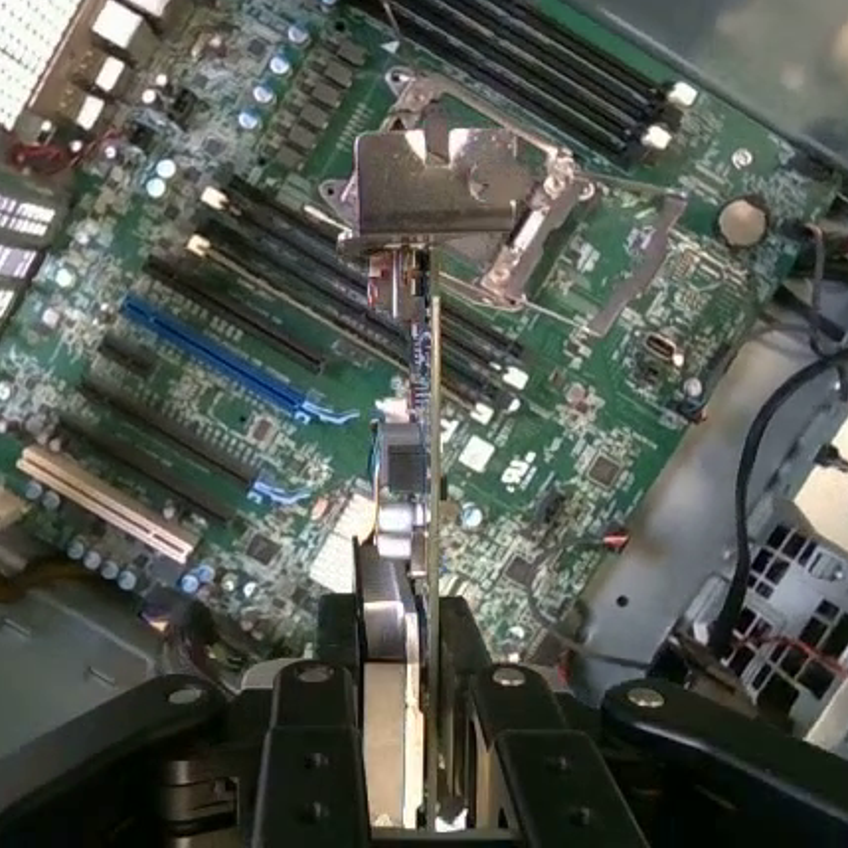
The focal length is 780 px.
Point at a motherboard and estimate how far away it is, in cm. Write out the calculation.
Pixel: (192, 374)
Edges: (91, 150), (657, 478)
Size in pixels = √((657 - 91)² + (478 - 150)²) = 654 px
Real size ≈ 28.8 cm
Depth = focal length · real size / size in pixels = 780 · 28.8 / 654 = 34.3 cm
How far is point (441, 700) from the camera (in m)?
0.126
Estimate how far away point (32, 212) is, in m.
0.311
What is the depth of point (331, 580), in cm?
34.8
